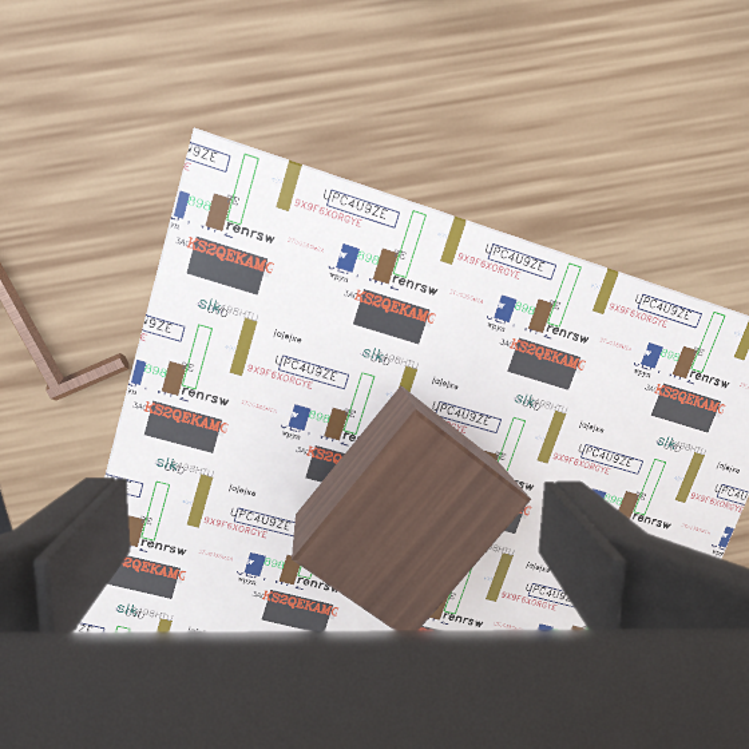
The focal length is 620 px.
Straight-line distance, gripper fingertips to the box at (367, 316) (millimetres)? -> approx 100 mm
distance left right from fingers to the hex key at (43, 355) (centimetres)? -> Roughly 11.3 cm to the left.
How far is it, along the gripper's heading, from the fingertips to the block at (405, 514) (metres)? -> The block at (405, 514): 0.062 m.
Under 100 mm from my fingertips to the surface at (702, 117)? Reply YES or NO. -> NO
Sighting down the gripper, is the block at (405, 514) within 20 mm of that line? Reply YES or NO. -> NO
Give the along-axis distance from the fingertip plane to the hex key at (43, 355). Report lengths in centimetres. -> 13.6 cm along the approach axis.
